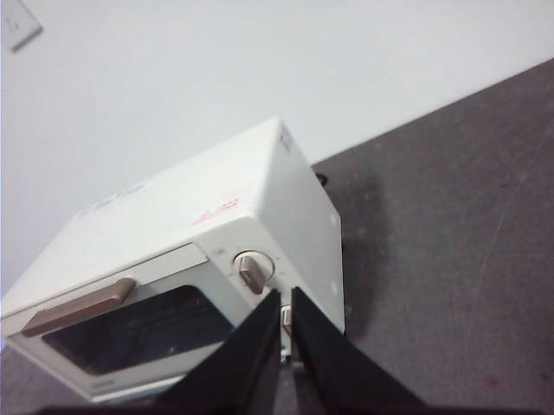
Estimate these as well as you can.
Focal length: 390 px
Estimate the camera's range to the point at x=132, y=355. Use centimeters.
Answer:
45 cm
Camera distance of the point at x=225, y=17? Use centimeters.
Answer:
66 cm
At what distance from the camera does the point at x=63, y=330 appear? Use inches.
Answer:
17 in
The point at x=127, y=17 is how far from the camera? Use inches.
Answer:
26 in
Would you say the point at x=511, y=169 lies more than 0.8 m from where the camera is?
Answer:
Nope
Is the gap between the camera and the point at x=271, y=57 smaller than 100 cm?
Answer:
Yep
